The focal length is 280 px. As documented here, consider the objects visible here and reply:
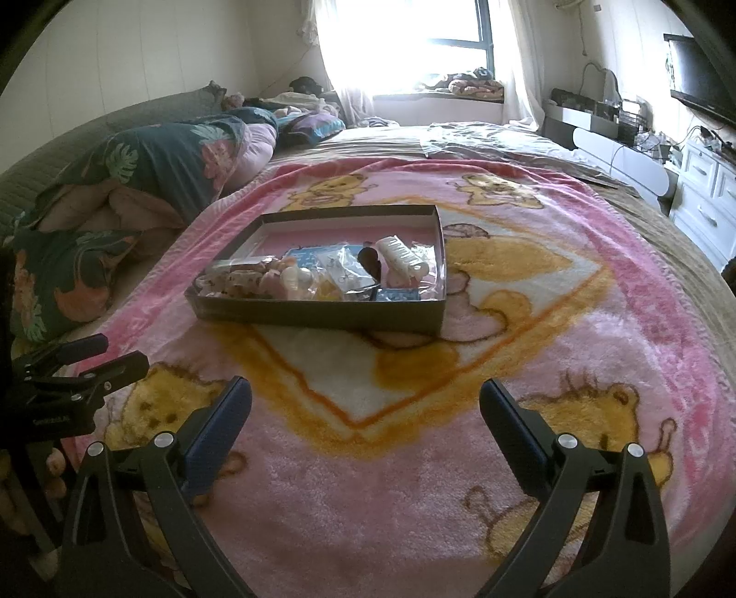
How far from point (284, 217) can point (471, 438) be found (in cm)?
43.0

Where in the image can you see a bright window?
(414, 41)

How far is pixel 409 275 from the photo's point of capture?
27.8 centimetres

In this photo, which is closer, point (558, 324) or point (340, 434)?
point (340, 434)

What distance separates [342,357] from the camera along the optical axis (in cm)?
25.1

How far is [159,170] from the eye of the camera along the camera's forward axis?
43.5 centimetres

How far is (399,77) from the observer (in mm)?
2213

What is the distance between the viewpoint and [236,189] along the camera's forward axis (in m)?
0.758

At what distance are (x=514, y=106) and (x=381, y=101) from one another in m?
1.318

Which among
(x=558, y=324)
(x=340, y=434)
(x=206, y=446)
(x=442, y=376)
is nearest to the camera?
(x=206, y=446)

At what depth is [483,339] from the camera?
24.9 centimetres

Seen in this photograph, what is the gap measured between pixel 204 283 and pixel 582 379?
42.1cm

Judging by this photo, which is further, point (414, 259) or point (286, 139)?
point (286, 139)

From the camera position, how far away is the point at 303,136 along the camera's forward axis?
3.780ft

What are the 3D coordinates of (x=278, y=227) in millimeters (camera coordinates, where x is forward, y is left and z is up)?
(466, 152, 130)

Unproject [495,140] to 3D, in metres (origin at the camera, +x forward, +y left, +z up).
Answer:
(0.999, -0.572, 0.711)

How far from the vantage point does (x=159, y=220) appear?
0.533m

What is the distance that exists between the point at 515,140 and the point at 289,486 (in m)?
1.448
